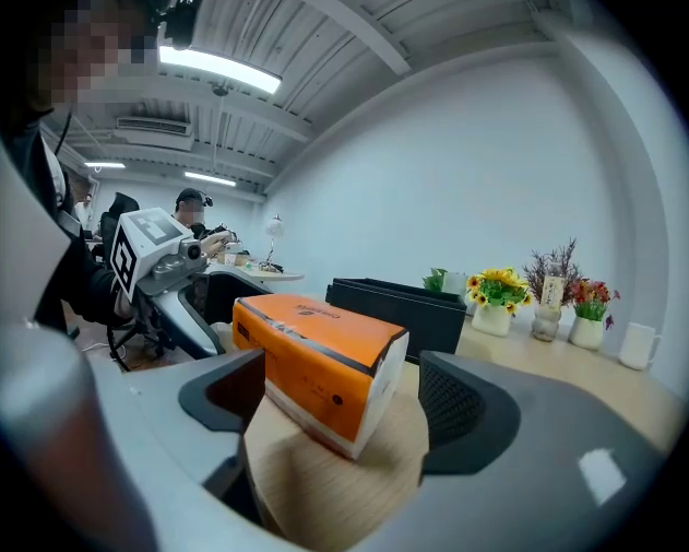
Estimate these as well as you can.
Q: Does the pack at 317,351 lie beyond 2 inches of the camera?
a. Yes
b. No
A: a.
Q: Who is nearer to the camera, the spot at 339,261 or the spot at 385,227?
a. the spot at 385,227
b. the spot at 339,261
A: a.
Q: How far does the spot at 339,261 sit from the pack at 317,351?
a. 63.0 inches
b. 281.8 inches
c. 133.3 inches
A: a.
